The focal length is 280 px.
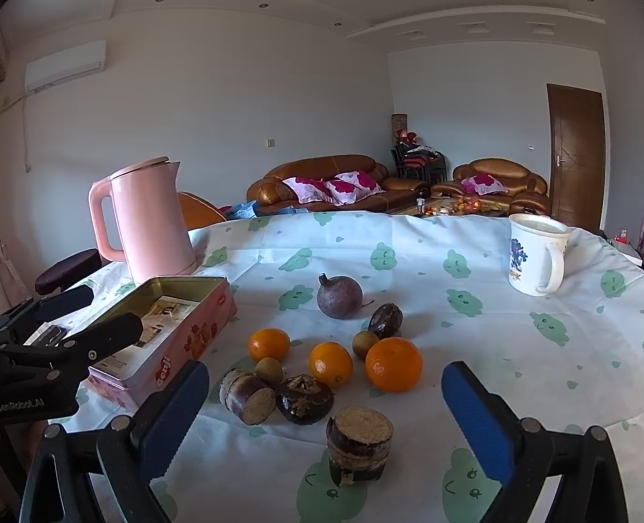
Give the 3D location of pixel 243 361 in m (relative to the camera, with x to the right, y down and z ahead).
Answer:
(-0.079, 0.100, 0.264)

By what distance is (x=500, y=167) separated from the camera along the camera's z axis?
3.067 m

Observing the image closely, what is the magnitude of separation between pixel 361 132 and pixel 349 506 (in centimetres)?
430.3

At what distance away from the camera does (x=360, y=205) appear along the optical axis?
275.1 centimetres

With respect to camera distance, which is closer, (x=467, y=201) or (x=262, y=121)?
(x=467, y=201)

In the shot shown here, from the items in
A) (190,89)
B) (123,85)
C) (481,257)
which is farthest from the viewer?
(190,89)

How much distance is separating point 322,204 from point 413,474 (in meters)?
2.422

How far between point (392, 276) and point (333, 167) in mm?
3044

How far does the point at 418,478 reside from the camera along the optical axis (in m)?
0.134

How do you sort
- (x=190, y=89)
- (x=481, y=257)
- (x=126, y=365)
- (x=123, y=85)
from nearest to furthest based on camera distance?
1. (x=126, y=365)
2. (x=481, y=257)
3. (x=123, y=85)
4. (x=190, y=89)

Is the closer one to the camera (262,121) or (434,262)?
(434,262)

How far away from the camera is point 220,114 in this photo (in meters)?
2.454

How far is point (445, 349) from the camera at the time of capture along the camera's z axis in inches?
9.79

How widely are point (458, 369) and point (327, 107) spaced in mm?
3878

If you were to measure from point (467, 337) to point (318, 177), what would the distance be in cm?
296.1

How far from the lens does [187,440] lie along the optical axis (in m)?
0.173

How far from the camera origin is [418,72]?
3682mm

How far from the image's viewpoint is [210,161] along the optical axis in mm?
2514

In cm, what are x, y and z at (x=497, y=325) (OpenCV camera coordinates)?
(19.7, 6.8, 26.8)

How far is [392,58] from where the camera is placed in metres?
3.874

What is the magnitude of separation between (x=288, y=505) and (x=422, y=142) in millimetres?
4828

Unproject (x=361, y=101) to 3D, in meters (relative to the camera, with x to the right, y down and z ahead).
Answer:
(0.585, -2.417, 3.748)

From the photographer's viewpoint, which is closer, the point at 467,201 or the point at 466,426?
the point at 466,426
